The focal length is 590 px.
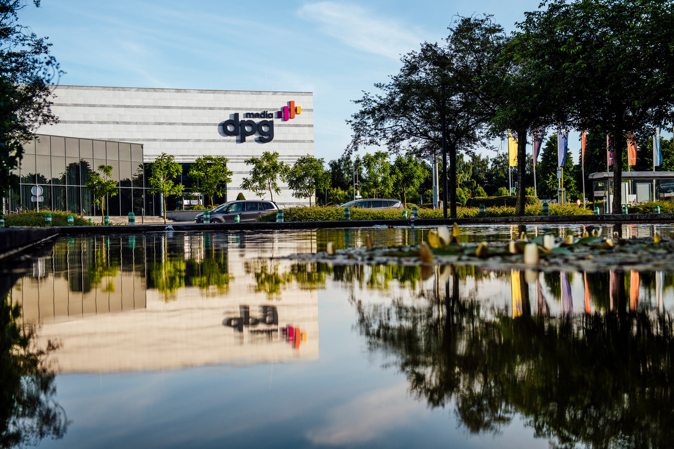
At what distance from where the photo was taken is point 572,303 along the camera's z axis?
3838mm

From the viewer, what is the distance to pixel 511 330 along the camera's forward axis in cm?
306

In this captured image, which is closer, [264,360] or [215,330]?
[264,360]

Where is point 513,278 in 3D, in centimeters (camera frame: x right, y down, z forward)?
(154, 47, 514)

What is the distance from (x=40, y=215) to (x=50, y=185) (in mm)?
21662

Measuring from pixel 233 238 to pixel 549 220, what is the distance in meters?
17.1

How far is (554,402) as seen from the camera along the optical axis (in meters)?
1.98

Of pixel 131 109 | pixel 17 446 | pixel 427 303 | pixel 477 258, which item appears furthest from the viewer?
pixel 131 109

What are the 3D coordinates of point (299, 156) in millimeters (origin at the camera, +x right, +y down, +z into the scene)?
(-4468, -8019, 70250)

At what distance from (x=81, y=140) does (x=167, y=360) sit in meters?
57.4

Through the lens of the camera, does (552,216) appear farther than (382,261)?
Yes

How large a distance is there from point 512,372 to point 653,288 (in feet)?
9.02

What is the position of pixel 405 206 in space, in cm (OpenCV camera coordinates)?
(467, -121, 4059)

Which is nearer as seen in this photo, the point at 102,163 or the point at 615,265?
the point at 615,265

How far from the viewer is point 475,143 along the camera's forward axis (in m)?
35.4

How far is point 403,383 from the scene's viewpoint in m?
2.21

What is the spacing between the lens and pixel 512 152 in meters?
42.8

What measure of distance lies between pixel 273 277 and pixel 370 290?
1.46m

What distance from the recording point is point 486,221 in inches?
1158

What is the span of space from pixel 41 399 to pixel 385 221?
86.3 ft

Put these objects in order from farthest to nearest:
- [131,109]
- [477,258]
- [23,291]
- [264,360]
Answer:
[131,109]
[477,258]
[23,291]
[264,360]

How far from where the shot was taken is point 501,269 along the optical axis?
581 cm

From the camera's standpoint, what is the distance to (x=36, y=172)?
50.8 metres
